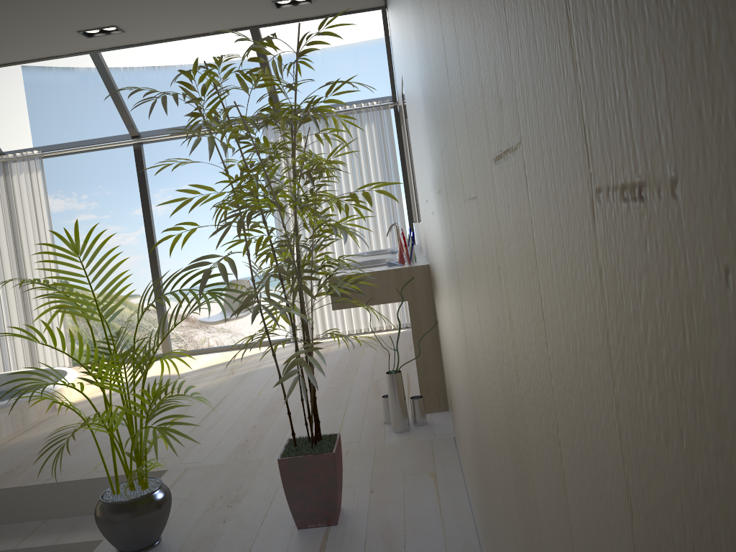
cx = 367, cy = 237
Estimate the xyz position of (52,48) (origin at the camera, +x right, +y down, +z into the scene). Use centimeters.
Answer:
(-254, -153, 513)

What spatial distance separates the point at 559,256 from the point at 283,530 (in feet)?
6.82

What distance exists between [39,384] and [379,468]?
1361mm

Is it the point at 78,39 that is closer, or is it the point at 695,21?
the point at 695,21

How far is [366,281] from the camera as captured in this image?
3.31 m

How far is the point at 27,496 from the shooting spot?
3035 millimetres

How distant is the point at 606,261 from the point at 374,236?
17.9ft

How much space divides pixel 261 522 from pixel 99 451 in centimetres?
63

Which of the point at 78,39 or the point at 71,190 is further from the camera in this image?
the point at 71,190

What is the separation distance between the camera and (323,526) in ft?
7.28

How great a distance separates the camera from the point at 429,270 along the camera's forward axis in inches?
130

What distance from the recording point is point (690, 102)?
0.24m

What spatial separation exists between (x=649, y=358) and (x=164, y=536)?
241cm

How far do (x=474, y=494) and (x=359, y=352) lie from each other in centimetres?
320

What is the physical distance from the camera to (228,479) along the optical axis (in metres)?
2.78

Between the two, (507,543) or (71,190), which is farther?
(71,190)

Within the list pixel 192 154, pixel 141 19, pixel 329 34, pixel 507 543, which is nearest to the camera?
pixel 507 543

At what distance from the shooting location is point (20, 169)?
595 cm

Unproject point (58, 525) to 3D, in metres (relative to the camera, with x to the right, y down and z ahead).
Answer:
(-1.43, 1.33, 2.95)

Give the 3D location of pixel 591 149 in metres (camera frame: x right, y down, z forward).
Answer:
(0.13, -0.05, 0.36)

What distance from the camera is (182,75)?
15.9 metres

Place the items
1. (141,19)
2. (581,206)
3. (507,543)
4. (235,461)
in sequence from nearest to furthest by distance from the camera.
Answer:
(581,206) → (507,543) → (235,461) → (141,19)

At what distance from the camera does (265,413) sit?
12.2 ft
